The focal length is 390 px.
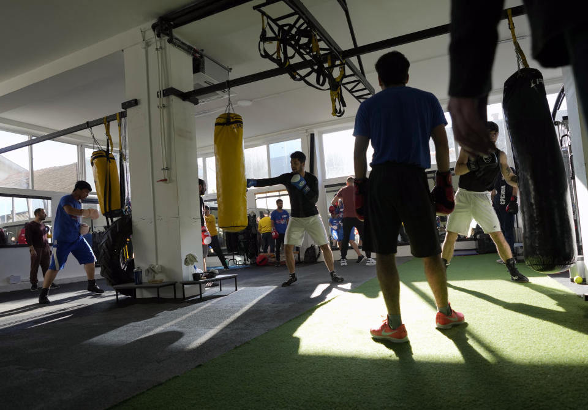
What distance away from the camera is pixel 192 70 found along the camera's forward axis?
5910 millimetres

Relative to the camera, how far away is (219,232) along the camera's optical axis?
12.2 meters

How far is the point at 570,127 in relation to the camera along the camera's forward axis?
362 cm

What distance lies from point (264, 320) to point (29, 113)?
8.59 m

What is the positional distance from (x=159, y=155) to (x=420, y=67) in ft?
18.4

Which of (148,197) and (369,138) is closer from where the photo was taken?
(369,138)

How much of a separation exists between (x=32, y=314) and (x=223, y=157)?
3091mm

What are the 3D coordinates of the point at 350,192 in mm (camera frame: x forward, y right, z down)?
(8258, 1208, -261)

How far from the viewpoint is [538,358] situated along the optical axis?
1.83 m

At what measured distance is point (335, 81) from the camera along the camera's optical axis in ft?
15.9

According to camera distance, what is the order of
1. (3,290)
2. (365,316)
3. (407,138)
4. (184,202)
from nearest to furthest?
(407,138), (365,316), (184,202), (3,290)

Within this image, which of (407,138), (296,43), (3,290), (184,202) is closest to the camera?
(407,138)

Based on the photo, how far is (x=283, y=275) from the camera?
7141 millimetres

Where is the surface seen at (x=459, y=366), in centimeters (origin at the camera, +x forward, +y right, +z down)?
(182, 78, 76)

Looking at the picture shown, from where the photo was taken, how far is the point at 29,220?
388 inches

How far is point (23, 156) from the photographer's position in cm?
978

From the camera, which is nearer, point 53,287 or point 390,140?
point 390,140

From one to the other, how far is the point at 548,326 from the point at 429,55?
637cm

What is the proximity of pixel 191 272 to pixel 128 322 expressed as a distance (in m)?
1.52

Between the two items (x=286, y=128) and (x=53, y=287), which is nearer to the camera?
(x=53, y=287)

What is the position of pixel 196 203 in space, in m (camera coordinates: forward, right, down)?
(5.43, -1.37, -0.03)

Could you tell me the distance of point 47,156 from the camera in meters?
10.3

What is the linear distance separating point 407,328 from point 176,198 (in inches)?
141
